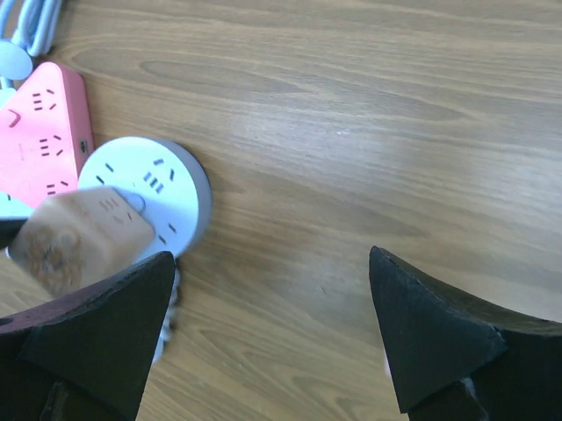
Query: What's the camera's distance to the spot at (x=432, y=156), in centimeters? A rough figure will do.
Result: 21 cm
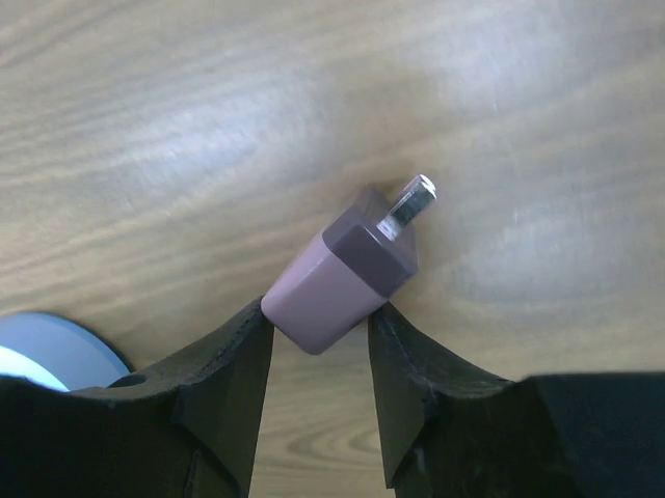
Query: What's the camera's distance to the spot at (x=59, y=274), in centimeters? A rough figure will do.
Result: 18 cm
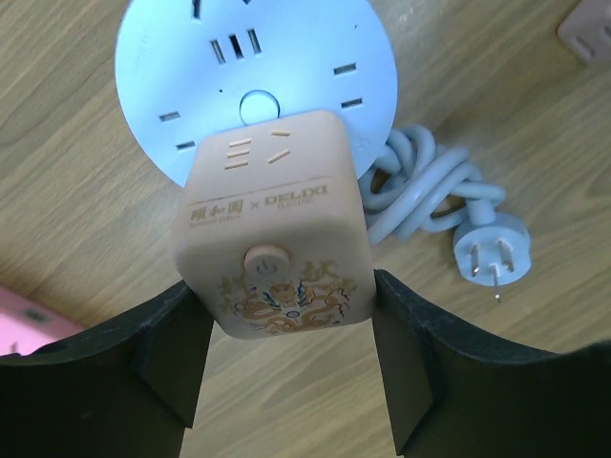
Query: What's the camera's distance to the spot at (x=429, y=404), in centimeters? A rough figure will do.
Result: 8 cm
